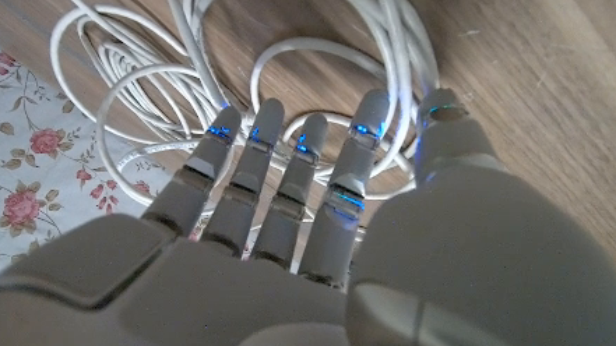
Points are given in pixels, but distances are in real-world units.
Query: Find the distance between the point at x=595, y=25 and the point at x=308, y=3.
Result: 4.2 inches
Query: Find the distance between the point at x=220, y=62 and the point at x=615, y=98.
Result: 8.2 inches
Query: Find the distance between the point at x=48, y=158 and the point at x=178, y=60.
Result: 19.5 inches
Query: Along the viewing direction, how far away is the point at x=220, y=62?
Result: 8.9 inches
